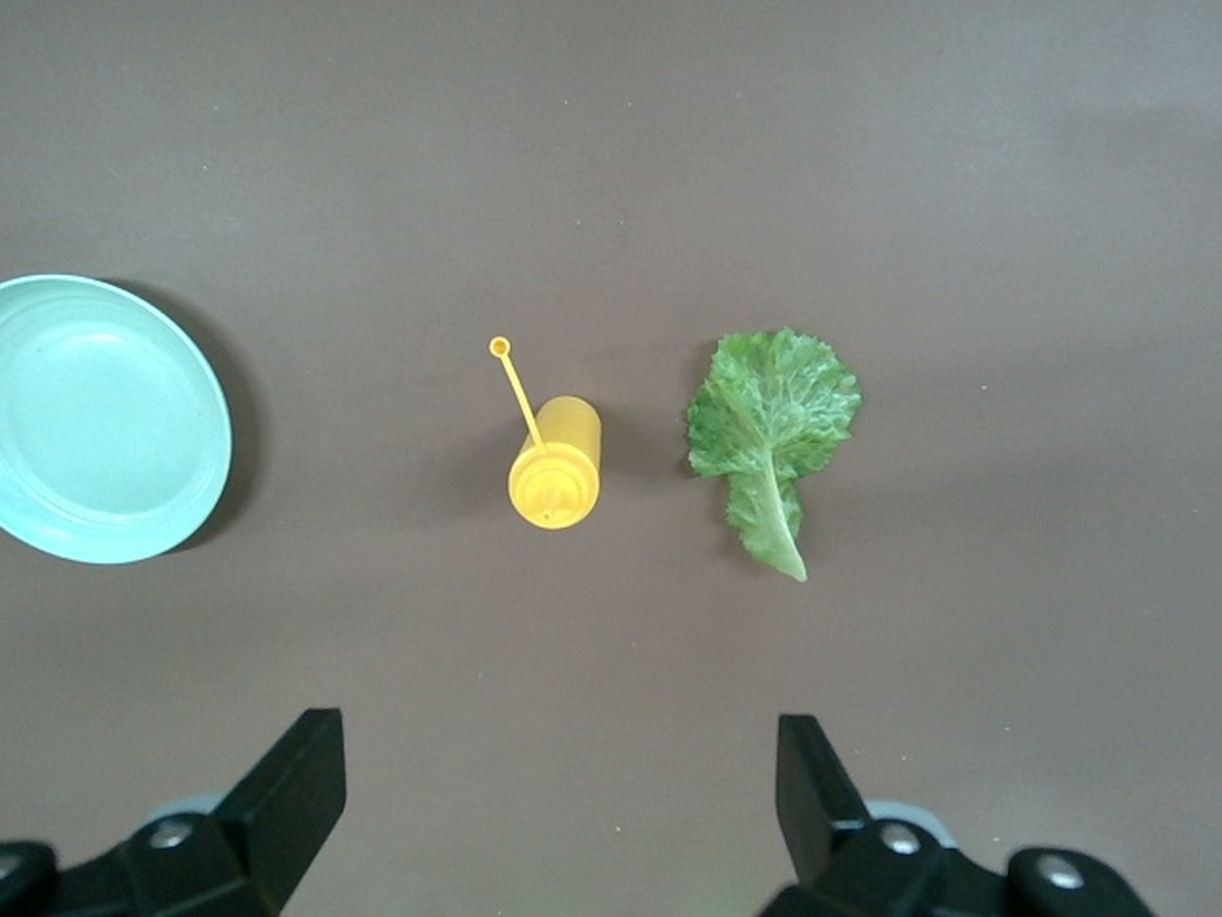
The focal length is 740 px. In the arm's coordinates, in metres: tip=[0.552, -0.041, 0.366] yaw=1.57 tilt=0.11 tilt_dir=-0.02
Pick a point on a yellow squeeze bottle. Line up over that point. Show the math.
Yellow squeeze bottle: pixel (554, 476)
Where the gripper would land: (591, 480)
Error right in the image ≈ -0.018 m
Error up in the image ≈ 0.004 m
Image right, in the arm's axes = (cos(yaw), sin(yaw)) = (cos(1.57), sin(1.57)) = (0.001, 1.000)
Image up, in the arm's axes = (-sin(yaw), cos(yaw)) = (-1.000, 0.001)
Move = error right × image right + error up × image up = -0.018 × (0.001, 1.000) + 0.004 × (-1.000, 0.001) = (-0.004, -0.018) m
New position = tip + move = (0.552, -0.041) + (-0.004, -0.018) = (0.548, -0.059) m
Distance to move = √((-0.004)² + (-0.018)²) = 0.018 m
Lined up to begin with (within 0.02 m)? 0.018 < 0.02, so yes
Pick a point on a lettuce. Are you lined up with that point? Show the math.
Lettuce: pixel (770, 415)
Where the gripper would land: (591, 480)
Error right in the image ≈ 0.119 m
Error up in the image ≈ 0.011 m
Image right, in the arm's axes = (cos(yaw), sin(yaw)) = (cos(1.57), sin(1.57)) = (0.001, 1.000)
Image up, in the arm's axes = (-sin(yaw), cos(yaw)) = (-1.000, 0.001)
Move = error right × image right + error up × image up = 0.119 × (0.001, 1.000) + 0.011 × (-1.000, 0.001) = (-0.011, 0.119) m
New position = tip + move = (0.552, -0.041) + (-0.011, 0.119) = (0.541, 0.078) m
Distance to move = √((-0.011)² + 0.119²) = 0.120 m
Lined up (within 0.02 m)? 0.120 ≥ 0.02, so no
